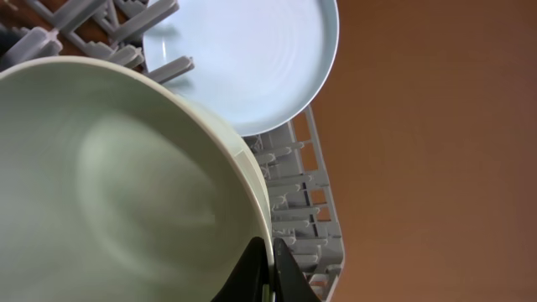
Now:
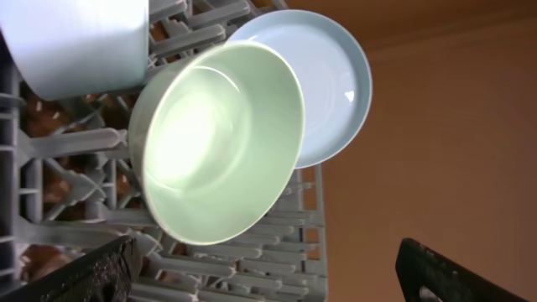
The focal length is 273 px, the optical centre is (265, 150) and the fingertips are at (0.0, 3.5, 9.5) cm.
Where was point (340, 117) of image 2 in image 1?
[308, 59]
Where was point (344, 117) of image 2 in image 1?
[313, 58]
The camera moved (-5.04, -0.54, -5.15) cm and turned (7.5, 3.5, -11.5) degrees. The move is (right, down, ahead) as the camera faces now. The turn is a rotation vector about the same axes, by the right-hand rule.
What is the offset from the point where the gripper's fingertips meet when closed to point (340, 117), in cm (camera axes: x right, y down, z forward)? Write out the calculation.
Same point in image 1: (308, 59)
Lens distortion: small
Without the rotation = (308, 59) rotated by (-7.5, -3.5, 11.5) degrees = (303, 106)
Disparity in x = 303 - 340 = -37 px
Pixels from centre = 303 - 265 = 38 px
Depth = (focal length · move right - pixels from centre · move ahead) / disparity = (273 · (-5.04) - 38 · (-5.15)) / (-37) = (-1375.92 - (-195.7)) / (-37) = -1180.22 / (-37) = 31.9 cm
Right of the camera = (x - centre x) · depth / focal length = (340 - 265) · 31.9 / 273 = 8.8 cm
Down from the camera = (y - centre y) · depth / focal length = (117 - 150) · 31.9 / 273 = -3.9 cm
Offset = (right, down, depth) - fingertips = (8.8, -3.9, 31.9) - (0.0, 3.5, 9.5) = (8.8, -7.4, 22.4) cm
Would the fingertips close on that exact spot? no
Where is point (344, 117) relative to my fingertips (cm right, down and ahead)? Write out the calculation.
Same point in image 1: (313, 58)
Lens distortion: small
Without the rotation = (313, 58) rotated by (-7.5, -3.5, 11.5) degrees = (308, 106)
Disparity in x = 308 - 344 = -36 px
Pixels from centre = 308 - 265 = 43 px
Depth = (focal length · move right - pixels from centre · move ahead) / disparity = (273 · (-5.04) - 43 · (-5.15)) / (-36) = (-1375.92 - (-221.45)) / (-36) = -1154.47 / (-36) = 32.1 cm
Right of the camera = (x - centre x) · depth / focal length = (344 - 265) · 32.1 / 273 = 9.3 cm
Down from the camera = (y - centre y) · depth / focal length = (117 - 150) · 32.1 / 273 = -3.9 cm
Offset = (right, down, depth) - fingertips = (9.3, -3.9, 32.1) - (0.0, 3.5, 9.5) = (9.3, -7.4, 22.6) cm
Would the fingertips close on that exact spot? no
